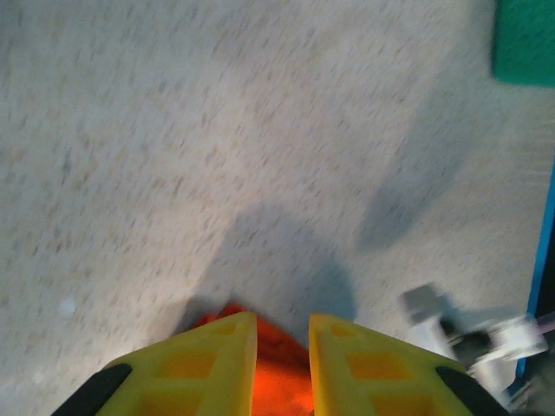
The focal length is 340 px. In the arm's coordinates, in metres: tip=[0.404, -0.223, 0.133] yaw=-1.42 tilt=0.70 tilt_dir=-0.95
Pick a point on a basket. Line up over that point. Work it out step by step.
Basket: at (525, 39)
Going straight down, the gripper lands at: (155, 238)
Error right in the image ≈ 0.361 m
Error up in the image ≈ 0.157 m
Image right, in the arm's axes = (cos(yaw), sin(yaw)) = (cos(-1.42), sin(-1.42)) = (0.150, -0.989)
Image up, in the arm's axes = (-sin(yaw), cos(yaw)) = (0.989, 0.150)
Move = error right × image right + error up × image up = 0.361 × (0.150, -0.989) + 0.157 × (0.989, 0.150) = (0.209, -0.333) m
Target = tip + move = (0.404, -0.223) + (0.209, -0.333) = (0.613, -0.556) m
Length of the move = √(0.209² + (-0.333)²) = 0.393 m
Lined up to begin with (within 0.02 m)? 0.393 ≥ 0.02, so no
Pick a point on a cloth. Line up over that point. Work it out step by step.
Cloth: at (277, 381)
Going straight down, the gripper lands at: (155, 238)
Error right in the image ≈ 0.066 m
Error up in the image ≈ -0.104 m
Image right, in the arm's axes = (cos(yaw), sin(yaw)) = (cos(-1.42), sin(-1.42)) = (0.150, -0.989)
Image up, in the arm's axes = (-sin(yaw), cos(yaw)) = (0.989, 0.150)
Move = error right × image right + error up × image up = 0.066 × (0.150, -0.989) + (-0.104) × (0.989, 0.150) = (-0.093, -0.081) m
Target = tip + move = (0.404, -0.223) + (-0.093, -0.081) = (0.311, -0.304) m
Length of the move = √((-0.093)² + (-0.081)²) = 0.123 m
Lined up to begin with (within 0.02 m)? 0.123 ≥ 0.02, so no
